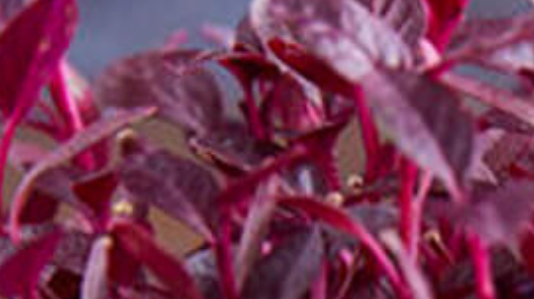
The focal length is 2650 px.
How far into the scene is the spot at pixel (147,179), counting from the camera?
About 240 mm.
How far is it from the spot at pixel (447,117) over to the purple leaf at (329,30)?
About 14 mm.
what is distance of the purple leaf at (329,30) to the camera
About 230 mm.
What's the z-distance of the spot at pixel (447,117) from the camera?
About 224 mm.
